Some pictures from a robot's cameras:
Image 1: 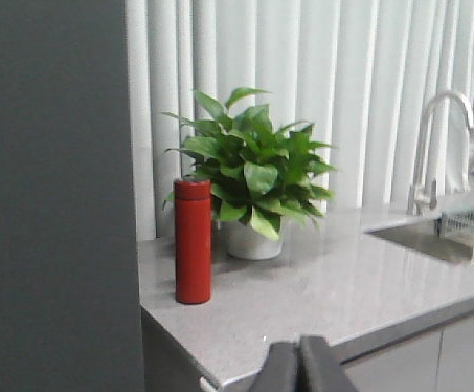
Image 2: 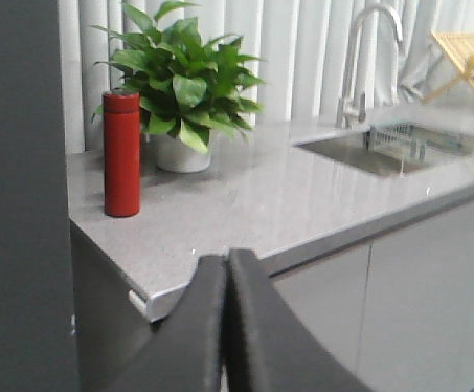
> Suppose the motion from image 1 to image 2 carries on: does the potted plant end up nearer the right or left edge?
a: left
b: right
a
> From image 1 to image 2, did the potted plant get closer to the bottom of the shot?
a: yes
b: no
b
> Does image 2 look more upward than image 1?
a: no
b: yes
a
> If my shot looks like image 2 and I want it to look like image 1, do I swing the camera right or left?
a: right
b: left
b
